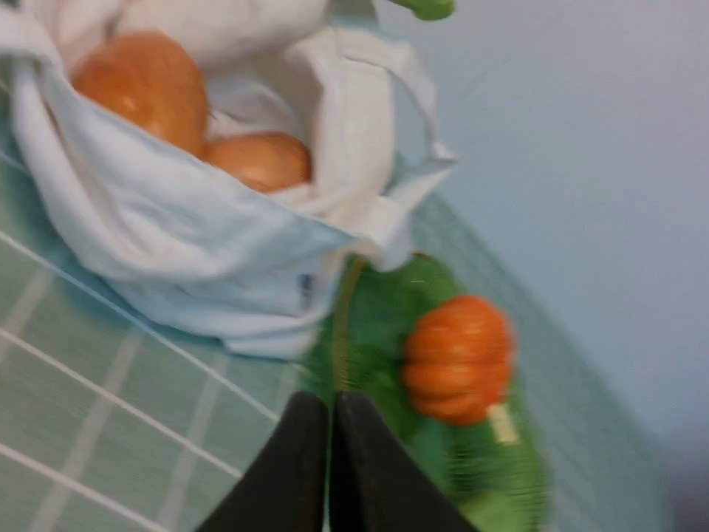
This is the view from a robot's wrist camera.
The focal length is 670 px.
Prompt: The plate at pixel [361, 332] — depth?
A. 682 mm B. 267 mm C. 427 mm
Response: C.

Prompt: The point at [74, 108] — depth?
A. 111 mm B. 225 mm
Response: B.

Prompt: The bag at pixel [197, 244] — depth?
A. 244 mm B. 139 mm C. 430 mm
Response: A.

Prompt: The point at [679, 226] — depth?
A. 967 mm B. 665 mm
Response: B.

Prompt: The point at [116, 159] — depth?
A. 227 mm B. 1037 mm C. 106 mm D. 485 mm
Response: A.

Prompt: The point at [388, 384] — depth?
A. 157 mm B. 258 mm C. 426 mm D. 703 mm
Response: C.

